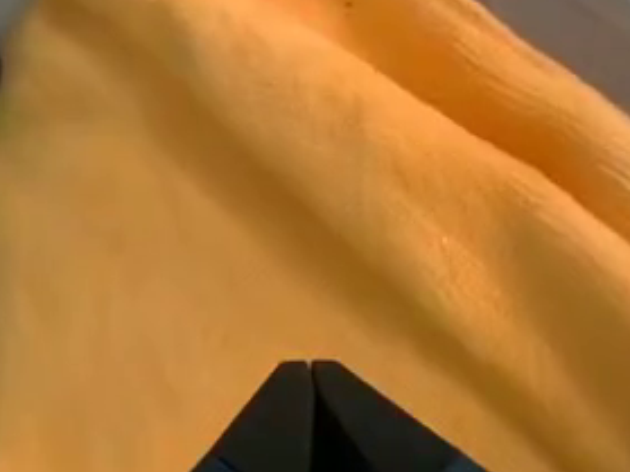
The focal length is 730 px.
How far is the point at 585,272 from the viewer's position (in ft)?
0.44

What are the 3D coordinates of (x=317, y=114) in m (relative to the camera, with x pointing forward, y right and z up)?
(0.158, 0.000, 0.026)

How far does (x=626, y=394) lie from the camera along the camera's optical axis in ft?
0.43

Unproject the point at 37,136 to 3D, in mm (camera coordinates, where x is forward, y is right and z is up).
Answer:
(212, -83, 30)

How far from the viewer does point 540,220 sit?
0.14m

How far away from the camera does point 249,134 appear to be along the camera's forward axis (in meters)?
0.17

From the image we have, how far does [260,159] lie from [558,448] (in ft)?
0.29

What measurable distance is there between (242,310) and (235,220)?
22mm

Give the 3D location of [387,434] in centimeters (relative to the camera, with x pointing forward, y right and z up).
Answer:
(7.9, 0.8, -2.1)

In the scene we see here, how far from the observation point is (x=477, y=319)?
5.69 inches

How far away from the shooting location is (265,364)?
0.17 m

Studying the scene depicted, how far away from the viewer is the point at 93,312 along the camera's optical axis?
7.56 inches

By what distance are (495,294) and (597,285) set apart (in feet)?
0.06

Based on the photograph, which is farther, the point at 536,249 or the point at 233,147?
the point at 233,147

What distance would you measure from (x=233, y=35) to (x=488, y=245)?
0.07 meters

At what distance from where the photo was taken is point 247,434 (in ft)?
0.26

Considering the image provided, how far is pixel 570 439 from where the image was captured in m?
0.14

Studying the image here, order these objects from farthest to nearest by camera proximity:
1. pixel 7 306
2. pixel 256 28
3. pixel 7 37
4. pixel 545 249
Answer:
pixel 7 37 → pixel 7 306 → pixel 256 28 → pixel 545 249

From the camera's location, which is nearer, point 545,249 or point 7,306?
point 545,249

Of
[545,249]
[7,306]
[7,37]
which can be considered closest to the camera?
[545,249]

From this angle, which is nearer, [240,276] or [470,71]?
[470,71]

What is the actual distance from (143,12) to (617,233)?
4.65 inches
